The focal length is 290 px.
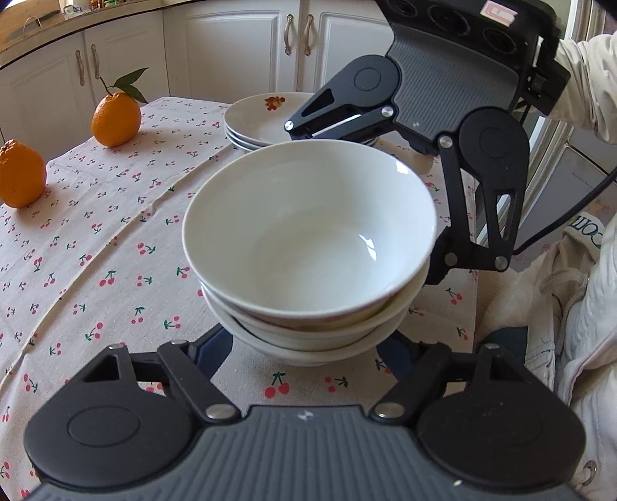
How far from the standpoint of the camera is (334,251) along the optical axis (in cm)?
15.1

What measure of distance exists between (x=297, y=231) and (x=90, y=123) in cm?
110.4

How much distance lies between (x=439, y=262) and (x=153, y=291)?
7.47 inches

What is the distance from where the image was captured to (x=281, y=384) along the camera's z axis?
0.156 m

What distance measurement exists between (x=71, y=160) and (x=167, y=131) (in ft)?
0.549

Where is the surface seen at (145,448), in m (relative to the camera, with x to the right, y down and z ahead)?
(-0.033, 0.039, 0.043)

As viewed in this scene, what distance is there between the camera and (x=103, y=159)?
312mm

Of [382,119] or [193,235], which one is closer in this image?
[193,235]

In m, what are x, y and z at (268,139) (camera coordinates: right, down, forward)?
(-0.045, -0.150, 0.335)

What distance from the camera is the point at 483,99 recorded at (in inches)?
4.61

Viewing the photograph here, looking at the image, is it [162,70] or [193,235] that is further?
[162,70]

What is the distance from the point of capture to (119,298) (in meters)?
0.181

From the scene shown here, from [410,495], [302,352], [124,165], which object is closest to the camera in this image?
[410,495]

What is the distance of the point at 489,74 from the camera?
4.25 inches

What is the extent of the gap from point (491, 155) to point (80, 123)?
116.8cm

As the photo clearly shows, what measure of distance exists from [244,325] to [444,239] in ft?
0.350

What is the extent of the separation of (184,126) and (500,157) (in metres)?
0.411

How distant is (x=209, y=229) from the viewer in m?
0.128

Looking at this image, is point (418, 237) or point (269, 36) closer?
point (418, 237)

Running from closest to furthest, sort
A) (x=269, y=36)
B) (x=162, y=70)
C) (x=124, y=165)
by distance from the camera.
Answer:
(x=124, y=165), (x=269, y=36), (x=162, y=70)

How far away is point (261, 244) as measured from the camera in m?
0.151

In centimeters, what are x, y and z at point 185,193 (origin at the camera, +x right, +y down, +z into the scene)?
(-11.9, -6.5, 26.4)

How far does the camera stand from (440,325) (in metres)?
0.184
